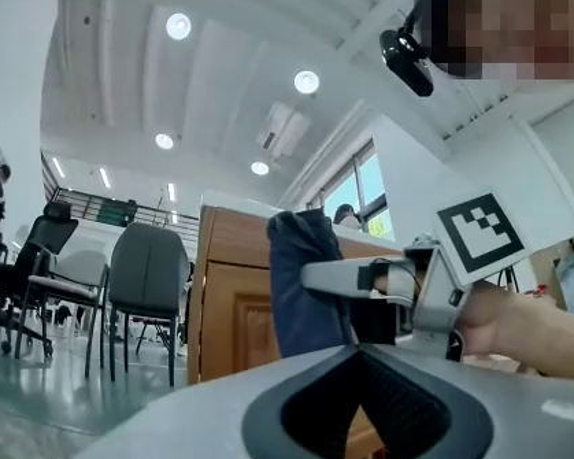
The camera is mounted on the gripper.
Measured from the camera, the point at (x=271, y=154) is six hundred forty-two centimetres away.
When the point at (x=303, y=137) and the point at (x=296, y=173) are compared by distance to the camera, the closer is the point at (x=303, y=137).
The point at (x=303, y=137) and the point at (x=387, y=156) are three hundred four centimetres apart.
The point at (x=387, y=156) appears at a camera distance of three hundred sixty-four centimetres.
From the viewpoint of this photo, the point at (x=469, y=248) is ten centimetres away.
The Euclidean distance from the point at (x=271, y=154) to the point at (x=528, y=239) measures six hundred forty-five centimetres.
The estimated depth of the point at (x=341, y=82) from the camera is one hundred seventy-eight centimetres.
